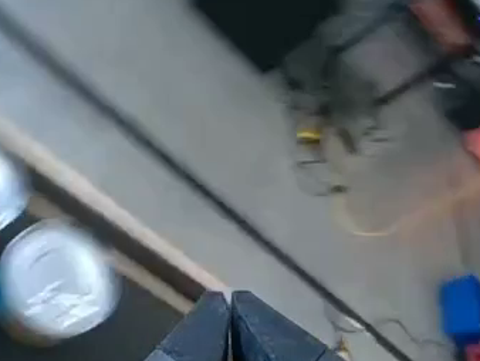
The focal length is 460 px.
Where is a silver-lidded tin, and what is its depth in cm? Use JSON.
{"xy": [56, 287], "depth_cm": 33.3}
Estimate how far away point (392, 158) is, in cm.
329.2
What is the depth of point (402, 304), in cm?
253.7
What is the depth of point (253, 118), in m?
2.346
